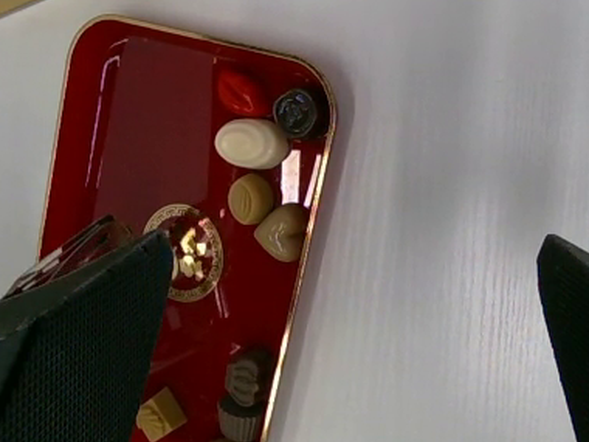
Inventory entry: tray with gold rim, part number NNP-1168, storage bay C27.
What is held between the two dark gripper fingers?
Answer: Nothing visible
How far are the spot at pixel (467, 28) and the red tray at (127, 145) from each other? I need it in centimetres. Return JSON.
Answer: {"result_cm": 20.2}
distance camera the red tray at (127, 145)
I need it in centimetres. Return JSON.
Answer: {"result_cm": 35.9}
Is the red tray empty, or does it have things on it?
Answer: It has things on it
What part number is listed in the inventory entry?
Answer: The part number listed is NNP-1168.
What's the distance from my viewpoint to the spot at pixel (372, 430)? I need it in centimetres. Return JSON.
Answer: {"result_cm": 31.5}
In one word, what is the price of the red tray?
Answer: Unknown
